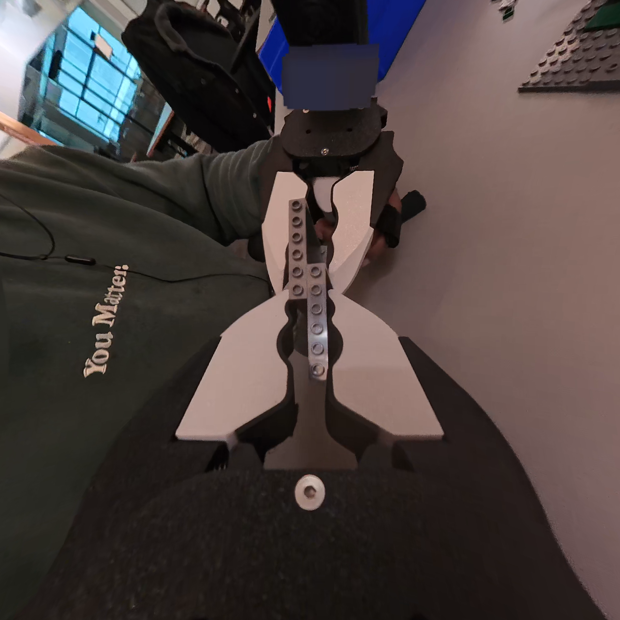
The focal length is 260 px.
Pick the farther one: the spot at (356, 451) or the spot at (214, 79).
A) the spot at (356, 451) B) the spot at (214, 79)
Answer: B) the spot at (214, 79)
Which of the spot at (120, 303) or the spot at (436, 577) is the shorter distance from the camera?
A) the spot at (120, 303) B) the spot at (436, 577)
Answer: B) the spot at (436, 577)
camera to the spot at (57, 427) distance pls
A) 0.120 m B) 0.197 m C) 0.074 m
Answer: B) 0.197 m
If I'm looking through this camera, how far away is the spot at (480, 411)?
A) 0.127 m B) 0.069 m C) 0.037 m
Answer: B) 0.069 m
